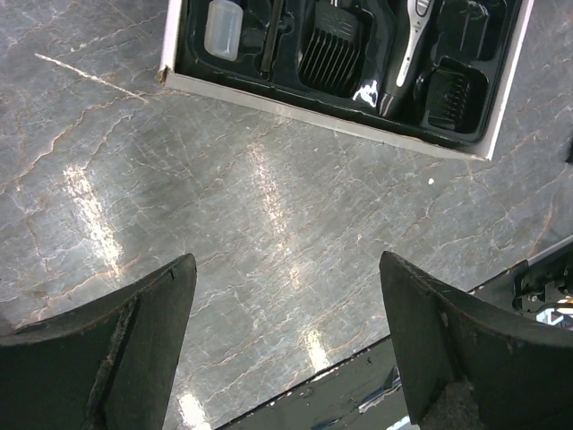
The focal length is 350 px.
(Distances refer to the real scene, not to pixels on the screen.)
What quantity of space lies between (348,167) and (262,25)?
0.149 m

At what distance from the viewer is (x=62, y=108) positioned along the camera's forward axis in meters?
0.231

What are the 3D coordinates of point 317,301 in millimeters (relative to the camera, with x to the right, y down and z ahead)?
(25, 82, 339)

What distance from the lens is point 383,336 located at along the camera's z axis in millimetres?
381

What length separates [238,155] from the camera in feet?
0.923

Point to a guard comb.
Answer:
(333, 54)

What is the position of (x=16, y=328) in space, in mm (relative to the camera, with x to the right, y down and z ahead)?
(-196, 80, 247)

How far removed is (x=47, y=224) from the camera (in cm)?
24.1

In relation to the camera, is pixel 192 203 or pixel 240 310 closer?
pixel 192 203

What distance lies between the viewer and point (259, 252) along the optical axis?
0.306 meters

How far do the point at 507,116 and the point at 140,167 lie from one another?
1.244 feet

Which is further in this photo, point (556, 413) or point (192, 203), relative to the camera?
point (192, 203)

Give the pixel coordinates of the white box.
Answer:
[336,121]

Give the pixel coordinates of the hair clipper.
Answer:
(406, 49)

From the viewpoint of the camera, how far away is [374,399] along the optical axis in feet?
1.280

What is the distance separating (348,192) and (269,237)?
0.282 ft

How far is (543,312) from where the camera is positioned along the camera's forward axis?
47.7cm

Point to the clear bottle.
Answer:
[222, 29]

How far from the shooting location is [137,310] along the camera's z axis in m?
0.092

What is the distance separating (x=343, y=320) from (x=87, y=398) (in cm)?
30.9

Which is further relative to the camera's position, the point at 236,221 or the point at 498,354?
the point at 236,221
